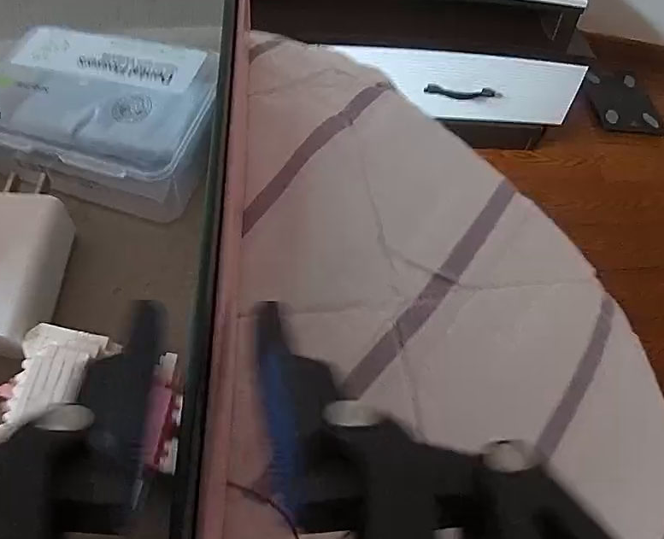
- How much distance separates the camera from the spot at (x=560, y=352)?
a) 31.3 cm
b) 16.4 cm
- b)
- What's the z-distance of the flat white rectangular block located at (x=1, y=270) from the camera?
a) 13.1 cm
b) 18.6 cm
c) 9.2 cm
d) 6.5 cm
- a)
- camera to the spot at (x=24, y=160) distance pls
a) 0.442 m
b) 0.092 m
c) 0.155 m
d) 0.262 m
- c)
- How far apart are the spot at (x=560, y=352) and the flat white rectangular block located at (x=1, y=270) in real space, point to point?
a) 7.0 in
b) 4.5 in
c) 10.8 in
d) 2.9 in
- a)
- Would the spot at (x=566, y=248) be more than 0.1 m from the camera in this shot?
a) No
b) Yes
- b)
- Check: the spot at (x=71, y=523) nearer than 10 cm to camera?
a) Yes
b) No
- a)
